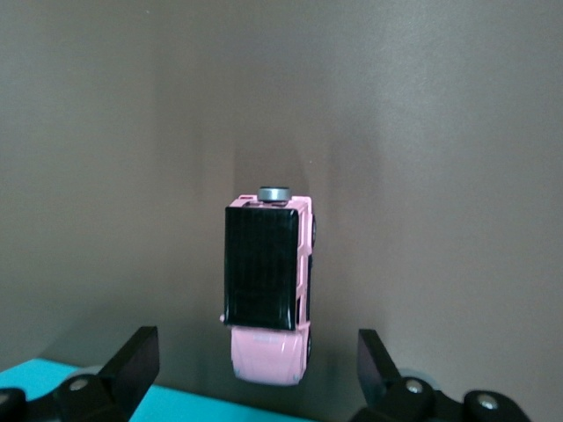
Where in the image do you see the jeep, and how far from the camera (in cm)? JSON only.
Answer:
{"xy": [266, 294], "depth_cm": 18.8}

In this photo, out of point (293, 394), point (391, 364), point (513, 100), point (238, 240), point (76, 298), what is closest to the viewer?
point (391, 364)

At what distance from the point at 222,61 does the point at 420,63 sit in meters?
0.133

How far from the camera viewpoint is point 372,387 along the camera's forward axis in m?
0.123

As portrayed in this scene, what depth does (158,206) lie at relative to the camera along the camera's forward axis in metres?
0.253

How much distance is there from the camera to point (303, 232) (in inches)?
7.57

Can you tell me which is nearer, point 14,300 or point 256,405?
point 256,405

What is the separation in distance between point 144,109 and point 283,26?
0.116 metres

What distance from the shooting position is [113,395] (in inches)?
4.39

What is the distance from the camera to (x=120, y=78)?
0.826 feet

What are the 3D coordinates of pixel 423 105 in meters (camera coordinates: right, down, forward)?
(0.090, -0.069, 0.218)

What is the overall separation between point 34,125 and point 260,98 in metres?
0.184

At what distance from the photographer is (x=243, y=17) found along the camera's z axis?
23.4 cm

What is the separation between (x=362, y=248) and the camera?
231 mm

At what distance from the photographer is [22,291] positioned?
279 mm

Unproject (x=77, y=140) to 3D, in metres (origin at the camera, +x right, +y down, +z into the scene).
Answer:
(-0.159, -0.056, 0.261)

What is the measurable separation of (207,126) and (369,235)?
137 millimetres

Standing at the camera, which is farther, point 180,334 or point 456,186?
point 180,334
